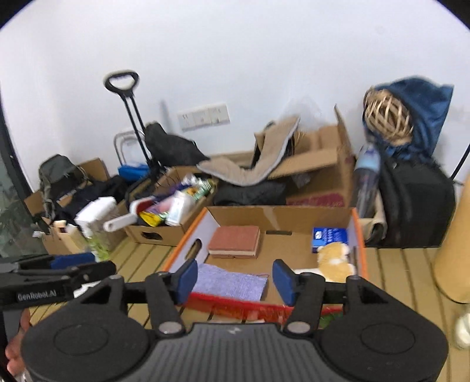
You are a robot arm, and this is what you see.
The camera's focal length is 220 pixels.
the shallow cardboard box located at (360, 235) to the lilac cloth located at (232, 282) dist (millimeters): 237
estimated 3D distance, the brown sponge located at (235, 241) to the orange-and-white plush toy located at (335, 261) (millimeters): 208
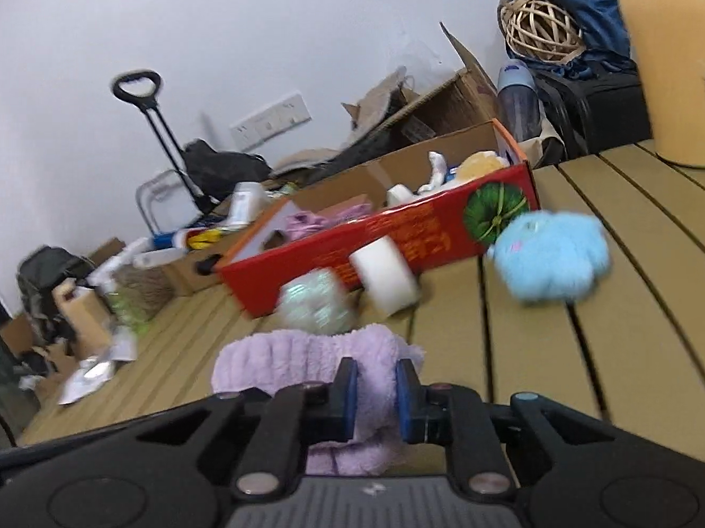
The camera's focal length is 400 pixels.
the blue plush toy located at (555, 258) to the white foam cylinder located at (385, 276) dist (millimeters): 124
estimated 3D distance, the fluffy lilac cloth located at (300, 360) to the tall yellow thermos located at (677, 42) (millimeters): 414
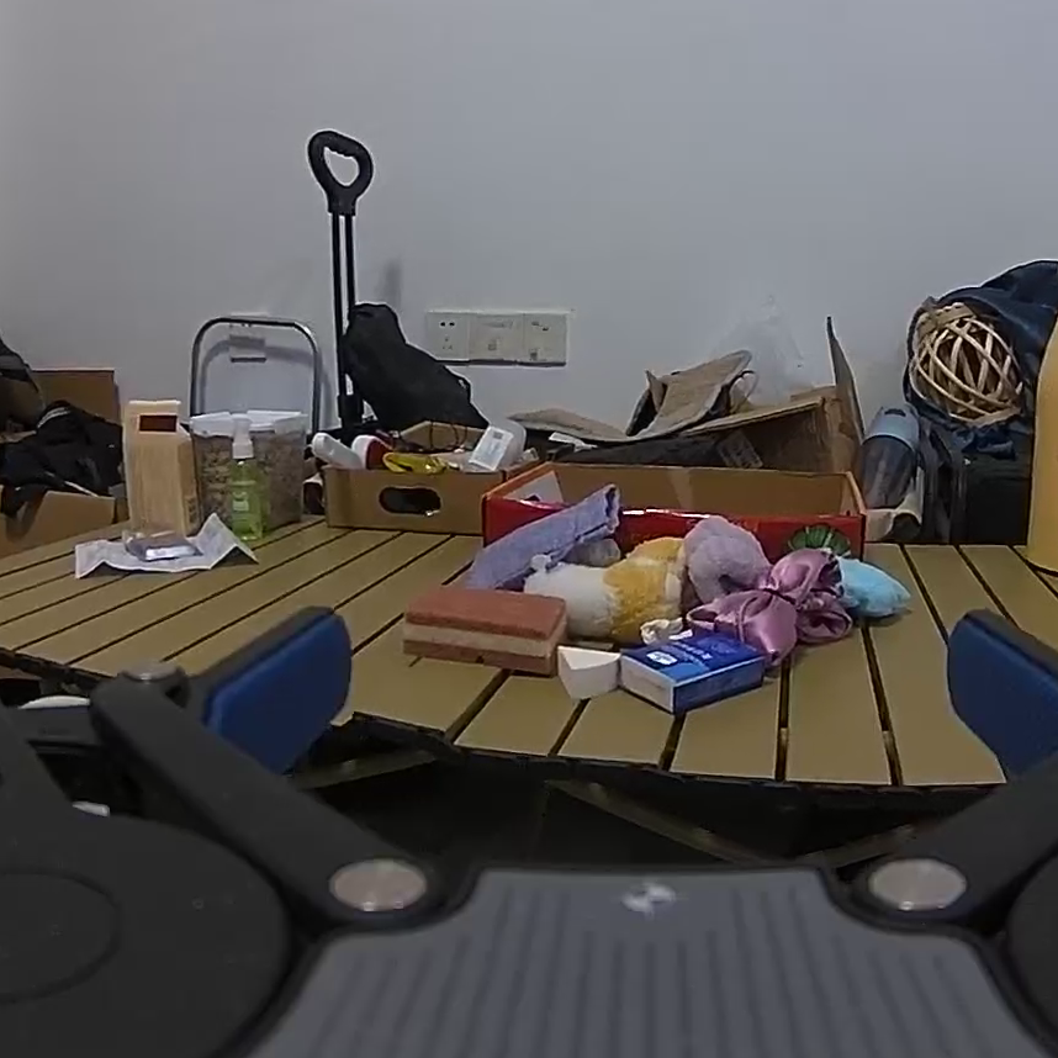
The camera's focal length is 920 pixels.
the sponge block located at (485, 628) to the slatted bench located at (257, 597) dist (millimeters): 264
estimated 3D distance, the blue packet located at (694, 671) to the purple cloth located at (546, 541) (millimeters): 214
